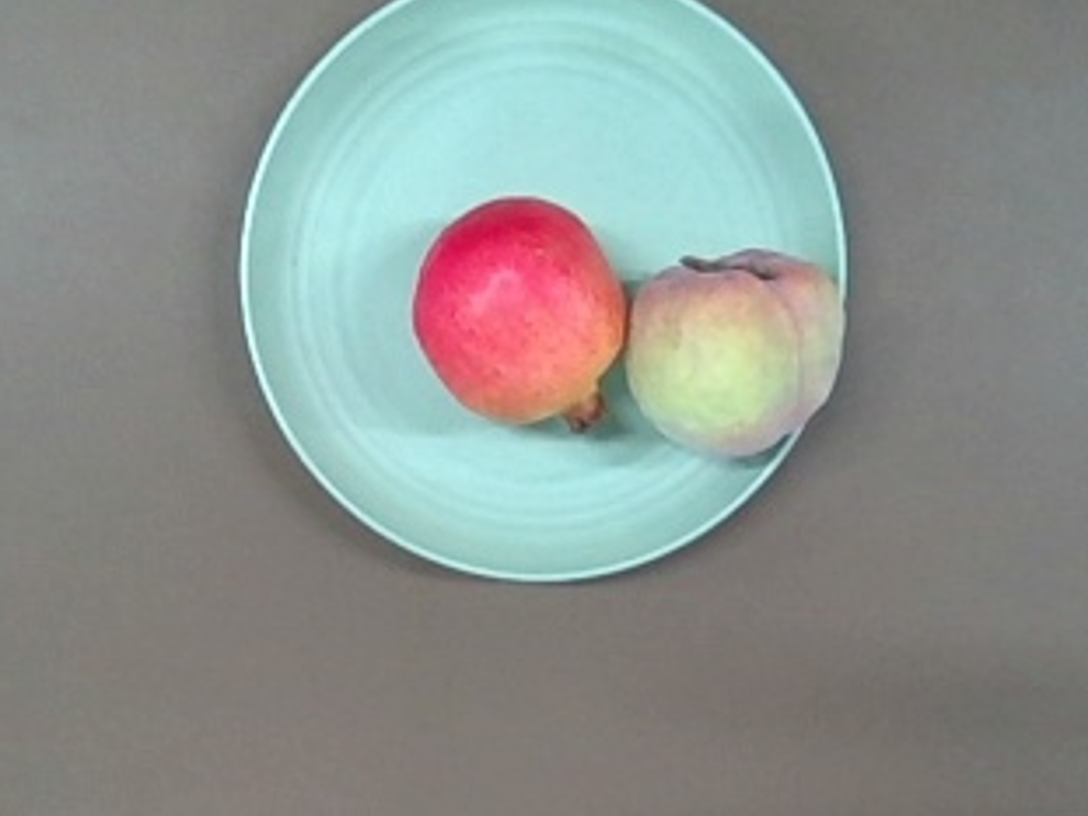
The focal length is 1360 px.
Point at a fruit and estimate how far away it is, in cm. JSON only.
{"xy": [519, 295], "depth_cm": 46.5}
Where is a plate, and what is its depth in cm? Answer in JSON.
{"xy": [582, 85], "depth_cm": 51.1}
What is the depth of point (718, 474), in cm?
53.0
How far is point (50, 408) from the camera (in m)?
0.537
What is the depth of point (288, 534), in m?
0.546
